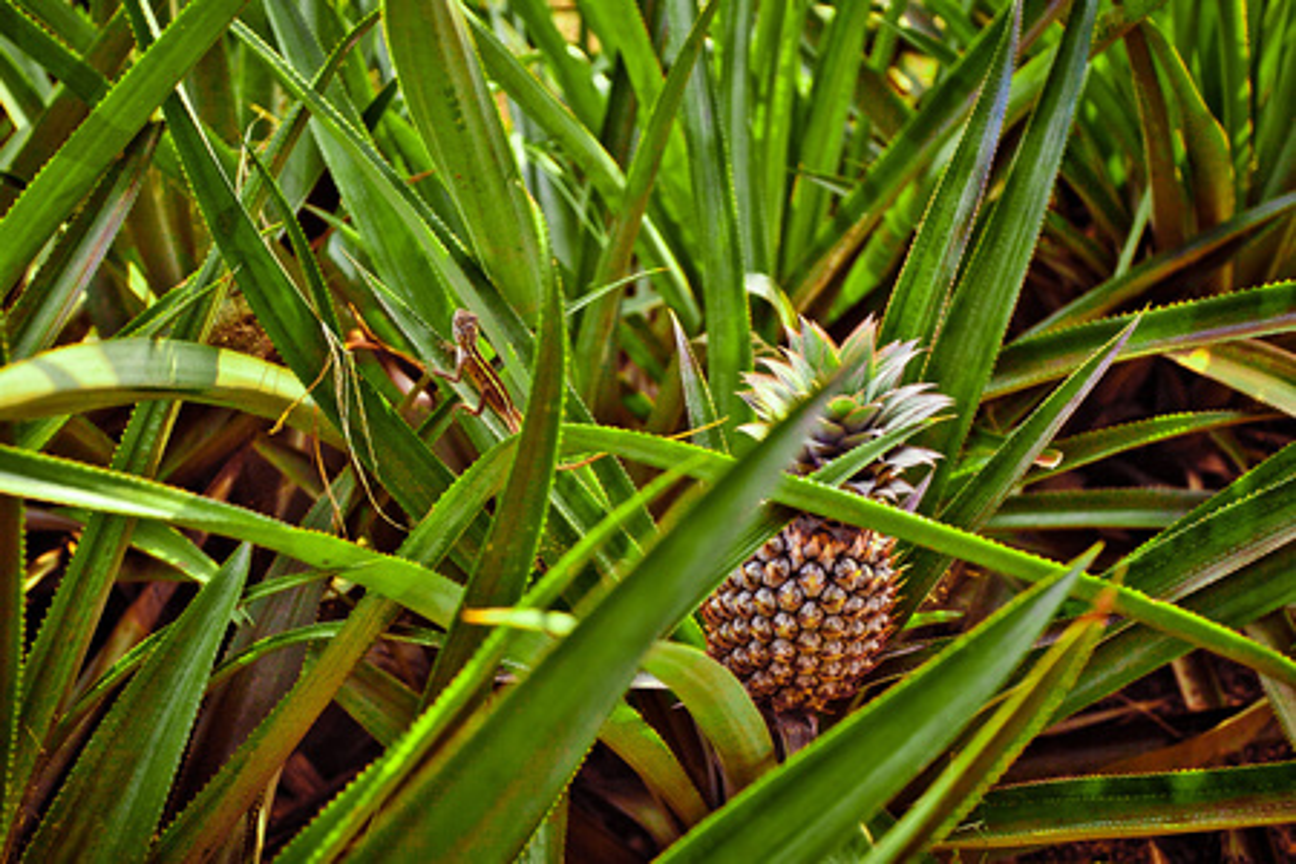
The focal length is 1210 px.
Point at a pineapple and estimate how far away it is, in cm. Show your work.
Position in the image: (813, 557)
Endpoints: (784, 712), (868, 321)
Span in pixels = sqrt((868 - 784)**2 + (712 - 321)**2) = 400 px
Actual span ~ 23.5 cm
Distance = focal length * actual span / span in pixels = 1210 * 23.5 / 400 = 71.1 cm
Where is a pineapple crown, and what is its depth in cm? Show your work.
Position in the image: (851, 407)
Endpoints: (764, 358), (937, 456)
Span in pixels = sqrt((937 - 764)**2 + (456 - 358)**2) = 199 px
Actual span ~ 11.8 cm
Distance = focal length * actual span / span in pixels = 1210 * 11.8 / 199 = 71.7 cm
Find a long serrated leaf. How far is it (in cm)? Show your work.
Position in the image: (516, 496)
Endpoints: (433, 695), (557, 286)
Span in pixels = sqrt((557 - 433)**2 + (695 - 286)**2) = 427 px
Actual span ~ 20.7 cm
Distance = focal length * actual span / span in pixels = 1210 * 20.7 / 427 = 58.7 cm
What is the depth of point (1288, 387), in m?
0.841
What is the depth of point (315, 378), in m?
0.697
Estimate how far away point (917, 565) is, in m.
0.753
